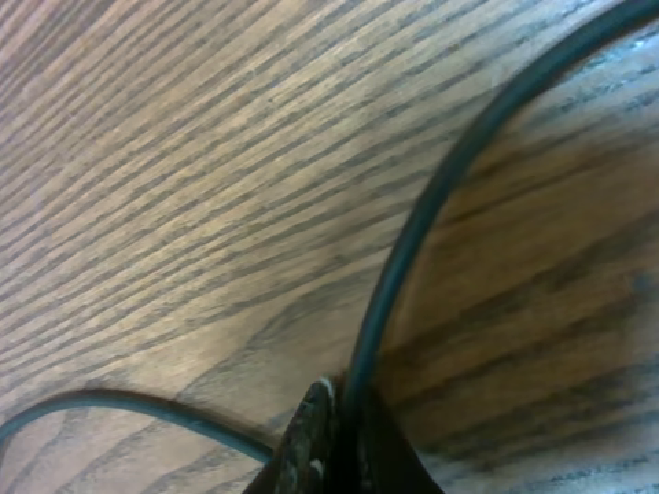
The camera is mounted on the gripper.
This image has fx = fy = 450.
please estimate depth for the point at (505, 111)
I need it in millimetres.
In this image, the depth of the point at (505, 111) is roughly 76 millimetres.

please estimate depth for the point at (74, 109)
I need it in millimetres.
In this image, the depth of the point at (74, 109) is roughly 120 millimetres.

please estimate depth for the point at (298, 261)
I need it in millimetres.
In this image, the depth of the point at (298, 261) is roughly 100 millimetres.

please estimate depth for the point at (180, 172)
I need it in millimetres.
In this image, the depth of the point at (180, 172) is roughly 109 millimetres.

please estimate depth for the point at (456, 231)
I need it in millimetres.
In this image, the depth of the point at (456, 231) is roughly 84 millimetres.

